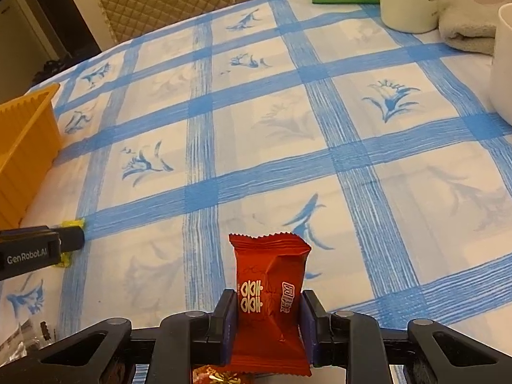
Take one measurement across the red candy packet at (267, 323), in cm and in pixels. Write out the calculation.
Physical span ≈ 5.5 cm
Edges: (266, 373), (270, 234)
Span in pixels = √((270 − 266)² + (373 − 234)²) = 139 px
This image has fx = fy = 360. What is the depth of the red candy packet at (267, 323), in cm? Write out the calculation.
Distance = focal length × physical span ÷ span in pixels = 360 × 5.5 ÷ 139 = 14.2 cm
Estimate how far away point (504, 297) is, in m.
0.17
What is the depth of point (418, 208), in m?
0.21
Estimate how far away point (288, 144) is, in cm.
27.1
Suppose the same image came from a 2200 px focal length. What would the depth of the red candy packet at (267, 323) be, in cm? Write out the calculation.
Distance = focal length × physical span ÷ span in pixels = 2200 × 5.5 ÷ 139 = 87.1 cm
